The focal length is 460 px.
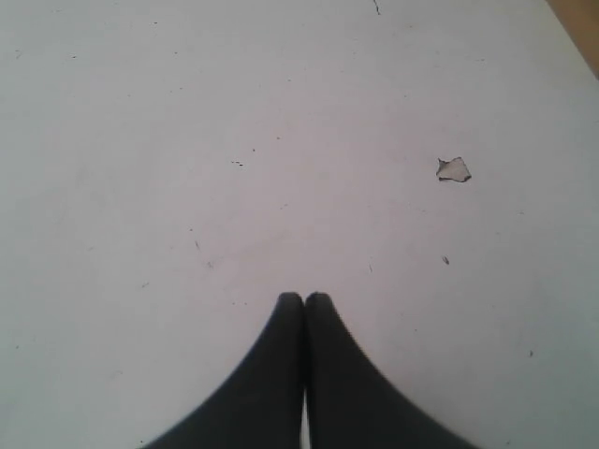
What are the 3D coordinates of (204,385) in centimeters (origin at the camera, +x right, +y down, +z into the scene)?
(-4.3, 8.4, 21.4)

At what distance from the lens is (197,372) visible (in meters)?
0.218

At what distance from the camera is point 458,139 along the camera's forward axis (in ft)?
1.024

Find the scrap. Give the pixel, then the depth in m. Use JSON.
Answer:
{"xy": [453, 170], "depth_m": 0.293}

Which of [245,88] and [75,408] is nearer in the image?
[75,408]

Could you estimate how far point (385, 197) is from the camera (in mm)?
282

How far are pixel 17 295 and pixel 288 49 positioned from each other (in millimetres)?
274

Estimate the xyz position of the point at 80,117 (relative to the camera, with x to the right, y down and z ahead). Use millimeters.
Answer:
(-164, -65, 351)

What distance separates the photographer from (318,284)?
0.804 ft

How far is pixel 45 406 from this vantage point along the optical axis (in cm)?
21.3

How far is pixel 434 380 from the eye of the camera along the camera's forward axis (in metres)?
0.210

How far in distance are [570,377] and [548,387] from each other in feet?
0.039

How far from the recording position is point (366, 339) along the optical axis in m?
0.224

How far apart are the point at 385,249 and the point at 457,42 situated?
224mm

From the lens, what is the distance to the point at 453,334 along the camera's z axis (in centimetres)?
22.3

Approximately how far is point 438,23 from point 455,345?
0.298 meters

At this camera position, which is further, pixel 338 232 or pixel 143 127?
pixel 143 127

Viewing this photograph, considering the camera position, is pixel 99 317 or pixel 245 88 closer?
pixel 99 317
